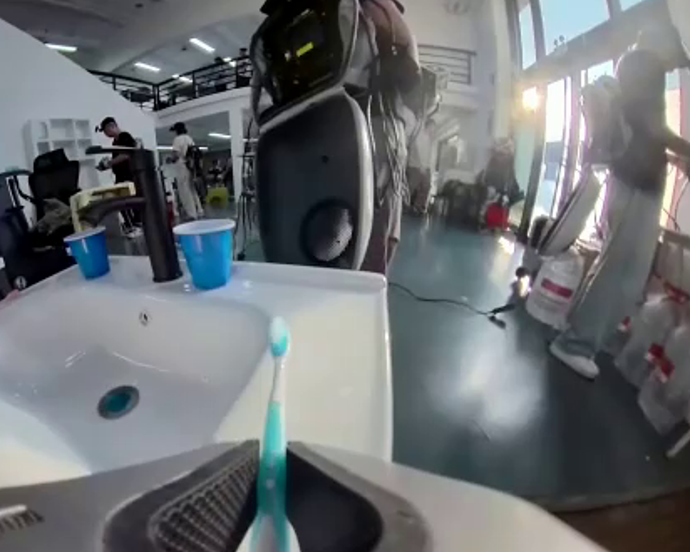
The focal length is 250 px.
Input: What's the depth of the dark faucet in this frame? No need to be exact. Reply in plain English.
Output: Close to 11 inches.
